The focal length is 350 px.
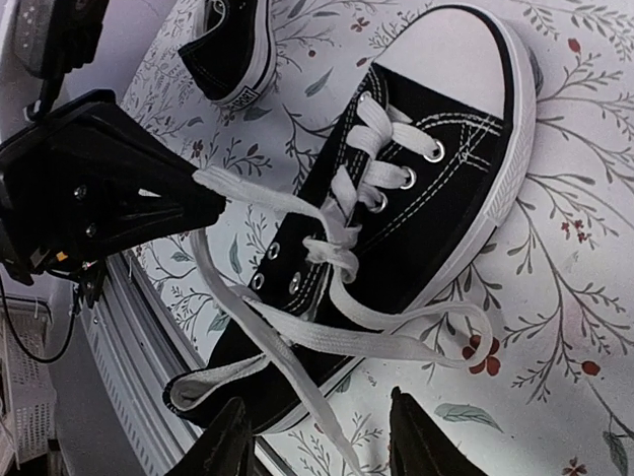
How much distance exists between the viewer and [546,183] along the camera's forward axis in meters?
0.13

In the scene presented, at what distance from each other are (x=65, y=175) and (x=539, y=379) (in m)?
0.21

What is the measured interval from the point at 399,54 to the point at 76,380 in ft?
1.94

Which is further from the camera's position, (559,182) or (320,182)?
(320,182)

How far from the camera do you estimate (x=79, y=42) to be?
0.332 feet

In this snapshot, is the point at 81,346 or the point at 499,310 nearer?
the point at 499,310

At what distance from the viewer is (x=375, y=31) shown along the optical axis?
0.20 metres

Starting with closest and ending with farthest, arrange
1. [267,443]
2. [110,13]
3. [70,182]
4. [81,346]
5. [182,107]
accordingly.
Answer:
[70,182] < [267,443] < [182,107] < [81,346] < [110,13]

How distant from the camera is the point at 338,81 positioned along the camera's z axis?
0.685 ft

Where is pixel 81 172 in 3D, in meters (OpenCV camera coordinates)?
(-0.096, -0.027, 0.117)

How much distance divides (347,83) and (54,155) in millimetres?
170

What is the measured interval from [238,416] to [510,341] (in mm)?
110

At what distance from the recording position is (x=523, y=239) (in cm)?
12.9

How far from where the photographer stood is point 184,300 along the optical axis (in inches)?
10.41

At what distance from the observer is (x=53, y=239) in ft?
0.44

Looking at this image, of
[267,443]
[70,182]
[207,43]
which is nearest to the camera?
[70,182]

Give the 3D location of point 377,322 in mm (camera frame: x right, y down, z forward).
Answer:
(22, 30, 121)

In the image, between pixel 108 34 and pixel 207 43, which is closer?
pixel 207 43

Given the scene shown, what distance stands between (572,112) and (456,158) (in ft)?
0.23

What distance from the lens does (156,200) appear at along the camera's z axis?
145mm

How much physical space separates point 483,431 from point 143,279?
0.32 meters

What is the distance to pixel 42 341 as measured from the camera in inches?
24.37

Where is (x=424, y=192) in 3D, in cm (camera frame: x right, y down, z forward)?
(4.2, -1.8, 13.1)
